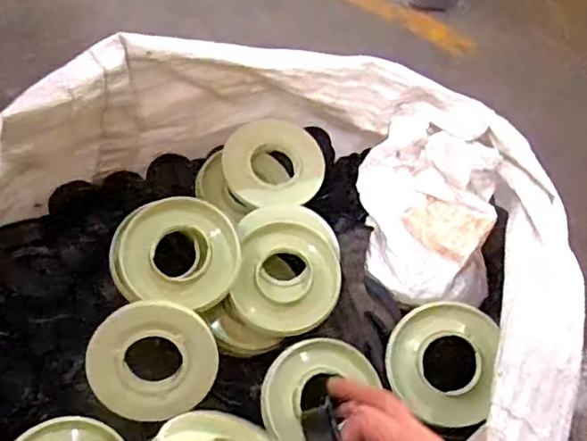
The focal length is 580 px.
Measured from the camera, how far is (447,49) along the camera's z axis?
2322 millimetres

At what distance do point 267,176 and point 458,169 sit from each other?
25.2cm

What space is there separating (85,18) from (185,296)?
5.169 ft

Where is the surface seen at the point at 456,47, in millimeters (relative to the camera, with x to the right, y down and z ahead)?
(641, -680, 2291)

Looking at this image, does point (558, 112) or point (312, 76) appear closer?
point (312, 76)

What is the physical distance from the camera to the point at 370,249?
684 mm

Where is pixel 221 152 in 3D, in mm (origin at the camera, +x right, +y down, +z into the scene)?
(-94, -89, 760)

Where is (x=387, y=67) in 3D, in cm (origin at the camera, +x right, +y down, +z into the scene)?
(10.9, -17.8, 67.6)

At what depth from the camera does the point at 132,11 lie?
2.12m

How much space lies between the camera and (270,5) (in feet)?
7.94

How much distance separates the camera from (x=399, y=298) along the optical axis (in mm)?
663

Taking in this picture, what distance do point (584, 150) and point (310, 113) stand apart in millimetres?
1500

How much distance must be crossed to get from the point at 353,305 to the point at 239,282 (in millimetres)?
132

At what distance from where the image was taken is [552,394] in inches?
20.55

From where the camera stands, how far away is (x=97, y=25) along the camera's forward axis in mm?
1846

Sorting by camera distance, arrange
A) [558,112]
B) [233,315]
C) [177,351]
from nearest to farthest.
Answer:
[177,351]
[233,315]
[558,112]

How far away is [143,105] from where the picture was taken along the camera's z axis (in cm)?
64.1

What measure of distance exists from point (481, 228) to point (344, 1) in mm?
1937

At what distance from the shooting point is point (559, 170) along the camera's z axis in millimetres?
2085

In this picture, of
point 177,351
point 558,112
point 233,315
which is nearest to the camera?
point 177,351

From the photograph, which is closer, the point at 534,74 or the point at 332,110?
the point at 332,110

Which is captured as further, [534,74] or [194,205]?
[534,74]

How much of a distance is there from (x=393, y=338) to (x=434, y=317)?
0.05 metres
